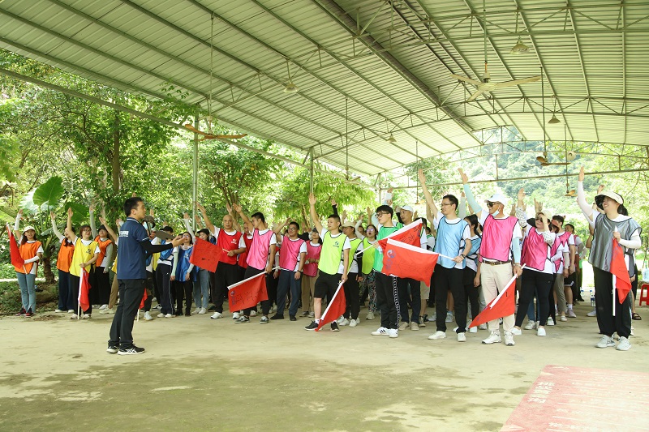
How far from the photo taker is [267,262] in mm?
8406

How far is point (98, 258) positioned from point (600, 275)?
7417mm

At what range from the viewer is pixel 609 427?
10.7 feet

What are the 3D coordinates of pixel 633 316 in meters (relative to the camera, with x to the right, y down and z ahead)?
(4.69, 1.52, 8.50)

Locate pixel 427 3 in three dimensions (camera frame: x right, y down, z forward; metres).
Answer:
(2.22, -4.57, 12.08)

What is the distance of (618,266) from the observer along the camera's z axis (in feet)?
18.7

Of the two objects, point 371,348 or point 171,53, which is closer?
point 371,348

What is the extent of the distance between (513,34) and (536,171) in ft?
153

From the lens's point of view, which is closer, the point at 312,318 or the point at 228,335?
the point at 228,335

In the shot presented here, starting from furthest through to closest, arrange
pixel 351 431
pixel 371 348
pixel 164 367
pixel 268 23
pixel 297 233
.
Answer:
pixel 268 23, pixel 297 233, pixel 371 348, pixel 164 367, pixel 351 431

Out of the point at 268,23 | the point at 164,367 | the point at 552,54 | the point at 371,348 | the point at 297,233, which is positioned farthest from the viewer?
the point at 552,54

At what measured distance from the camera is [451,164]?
106 ft

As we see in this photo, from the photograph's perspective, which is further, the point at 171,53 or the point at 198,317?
the point at 171,53

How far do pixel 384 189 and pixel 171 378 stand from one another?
23.6 meters

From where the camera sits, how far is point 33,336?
6.85 m

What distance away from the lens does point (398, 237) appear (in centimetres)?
687

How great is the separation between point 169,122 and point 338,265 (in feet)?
22.6

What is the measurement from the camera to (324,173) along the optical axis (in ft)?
74.8

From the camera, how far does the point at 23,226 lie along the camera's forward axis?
40.7 ft

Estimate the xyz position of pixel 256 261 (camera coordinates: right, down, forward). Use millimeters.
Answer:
(-991, 664, 8211)

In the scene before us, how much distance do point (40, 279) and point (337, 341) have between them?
9463 mm

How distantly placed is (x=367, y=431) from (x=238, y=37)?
10.3m

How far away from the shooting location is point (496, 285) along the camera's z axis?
6336mm
